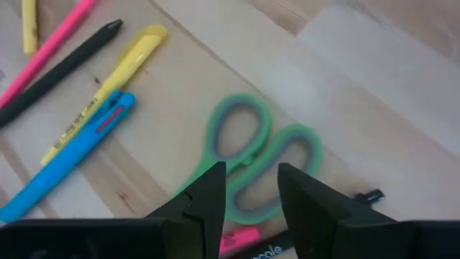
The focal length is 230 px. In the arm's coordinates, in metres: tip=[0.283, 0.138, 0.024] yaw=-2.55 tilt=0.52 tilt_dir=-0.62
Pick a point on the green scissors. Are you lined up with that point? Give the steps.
Green scissors: at (251, 169)
Going straight down, the gripper lands at: (259, 168)
Error right in the image: about -0.005 m
Error up in the image: about -0.002 m
Image right, in the arm's axes = (cos(yaw), sin(yaw)) = (cos(-2.55), sin(-2.55)) = (-0.830, -0.558)
Image up, in the arm's axes = (-sin(yaw), cos(yaw)) = (0.558, -0.830)
Move = error right * image right + error up * image up = -0.005 * (-0.830, -0.558) + (-0.002) * (0.558, -0.830) = (0.003, 0.004) m
New position = tip + move = (0.283, 0.138) + (0.003, 0.004) = (0.286, 0.142) m
Distance to move = sqrt(0.003^2 + 0.004^2) = 0.005 m
Lined up (within 0.02 m)? 0.005 < 0.02, so yes
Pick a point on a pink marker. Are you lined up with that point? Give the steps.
Pink marker: at (241, 239)
Going straight down, the gripper lands at: (259, 168)
Error right in the image: about -0.011 m
Error up in the image: about -0.043 m
Image right, in the arm's axes = (cos(yaw), sin(yaw)) = (cos(-2.55), sin(-2.55)) = (-0.830, -0.558)
Image up, in the arm's axes = (-sin(yaw), cos(yaw)) = (0.558, -0.830)
Move = error right * image right + error up * image up = -0.011 * (-0.830, -0.558) + (-0.043) * (0.558, -0.830) = (-0.015, 0.042) m
New position = tip + move = (0.283, 0.138) + (-0.015, 0.042) = (0.268, 0.180) m
Distance to move = sqrt((-0.015)^2 + 0.042^2) = 0.045 m
Lined up (within 0.02 m)? 0.045 >= 0.02, so no
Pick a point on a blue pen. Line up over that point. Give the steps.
Blue pen: at (65, 162)
Going straight down, the gripper lands at: (259, 168)
Error right in the image: about -0.139 m
Error up in the image: about 0.002 m
Image right, in the arm's axes = (cos(yaw), sin(yaw)) = (cos(-2.55), sin(-2.55)) = (-0.830, -0.558)
Image up, in the arm's axes = (-sin(yaw), cos(yaw)) = (0.558, -0.830)
Move = error right * image right + error up * image up = -0.139 * (-0.830, -0.558) + 0.002 * (0.558, -0.830) = (0.116, 0.076) m
New position = tip + move = (0.283, 0.138) + (0.116, 0.076) = (0.399, 0.214) m
Distance to move = sqrt(0.116^2 + 0.076^2) = 0.139 m
Lined up already (within 0.02 m)? 0.139 >= 0.02, so no
